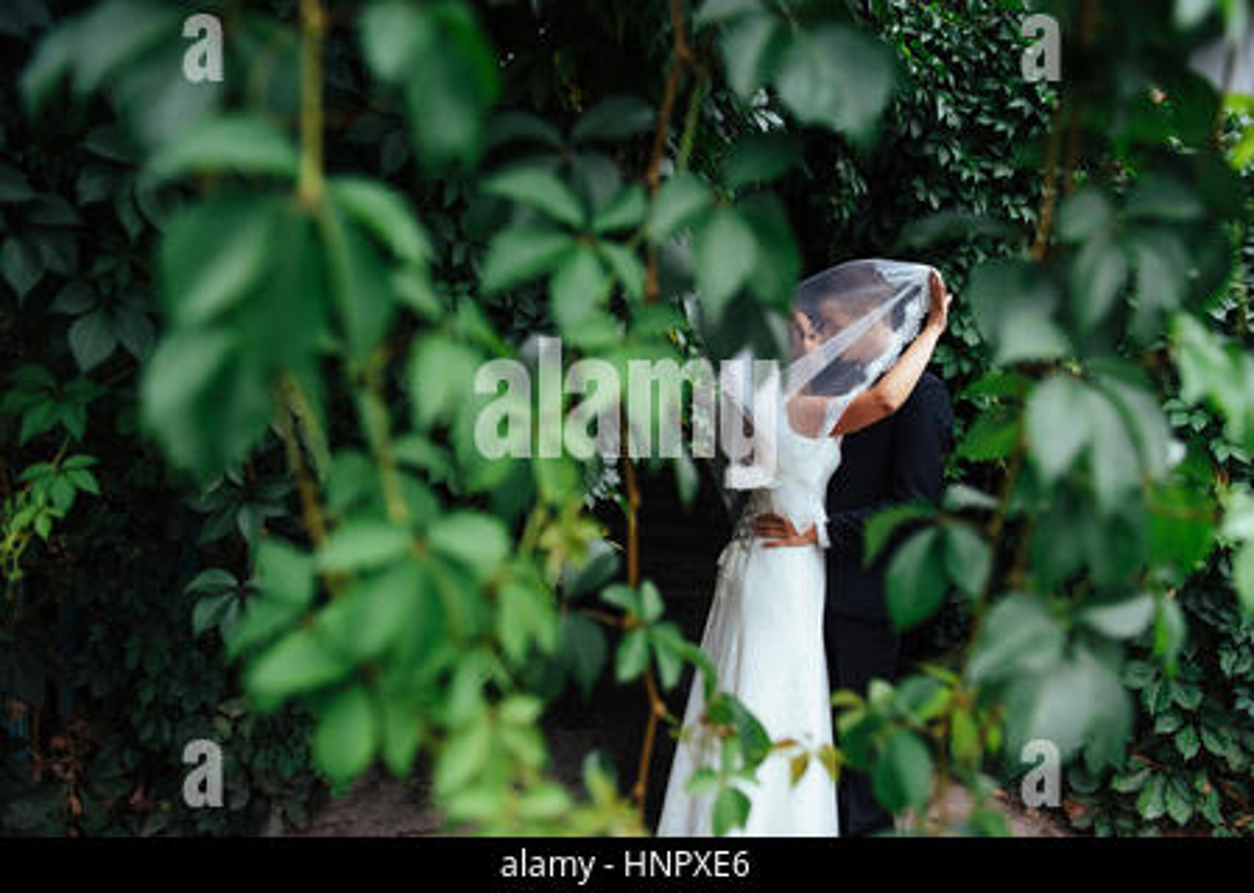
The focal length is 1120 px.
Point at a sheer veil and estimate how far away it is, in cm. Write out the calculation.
Location: (822, 358)
Endpoints: (724, 481), (911, 263)
Apparent size = sqrt((911 - 724)**2 + (481 - 263)**2) = 287 px
Actual size ~ 78.6 cm
Depth = focal length * actual size / apparent size = 1120 * 78.6 / 287 = 306.7 cm
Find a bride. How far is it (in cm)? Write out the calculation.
Location: (791, 579)
Endpoints: (707, 835), (875, 260)
Apparent size = sqrt((875 - 707)**2 + (835 - 260)**2) = 599 px
Actual size ~ 163.0 cm
Depth = focal length * actual size / apparent size = 1120 * 163.0 / 599 = 304.8 cm
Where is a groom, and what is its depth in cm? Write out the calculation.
Location: (850, 579)
Endpoints: (844, 830), (928, 372)
Apparent size = sqrt((928 - 844)**2 + (830 - 372)**2) = 466 px
Actual size ~ 130.3 cm
Depth = focal length * actual size / apparent size = 1120 * 130.3 / 466 = 313.2 cm
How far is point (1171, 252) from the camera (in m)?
1.49
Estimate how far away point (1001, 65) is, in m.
4.02
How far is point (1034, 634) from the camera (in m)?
1.49
